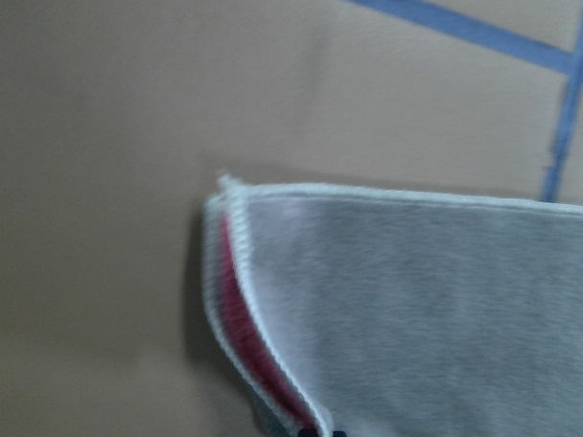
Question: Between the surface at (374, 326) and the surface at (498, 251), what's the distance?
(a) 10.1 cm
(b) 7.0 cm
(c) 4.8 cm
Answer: b

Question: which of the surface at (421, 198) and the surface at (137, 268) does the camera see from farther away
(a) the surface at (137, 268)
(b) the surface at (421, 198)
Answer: b

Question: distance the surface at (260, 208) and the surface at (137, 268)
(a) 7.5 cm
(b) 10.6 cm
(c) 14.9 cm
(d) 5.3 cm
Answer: d

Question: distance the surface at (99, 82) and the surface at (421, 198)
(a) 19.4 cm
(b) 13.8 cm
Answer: b

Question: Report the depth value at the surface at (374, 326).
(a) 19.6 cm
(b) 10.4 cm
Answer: a

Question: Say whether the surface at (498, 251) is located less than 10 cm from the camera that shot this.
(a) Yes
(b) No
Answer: b

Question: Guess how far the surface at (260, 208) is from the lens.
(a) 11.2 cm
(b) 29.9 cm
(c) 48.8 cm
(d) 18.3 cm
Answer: d

